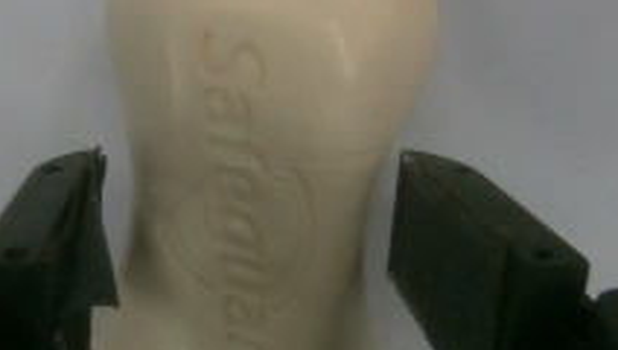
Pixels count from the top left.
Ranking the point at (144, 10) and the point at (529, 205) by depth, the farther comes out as the point at (529, 205).
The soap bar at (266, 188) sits 7.9 cm from the camera.
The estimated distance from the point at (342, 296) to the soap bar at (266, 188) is 1.9 cm.
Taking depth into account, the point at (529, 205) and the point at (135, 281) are 8.0 cm apart.
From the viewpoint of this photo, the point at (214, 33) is 7.5 cm away.
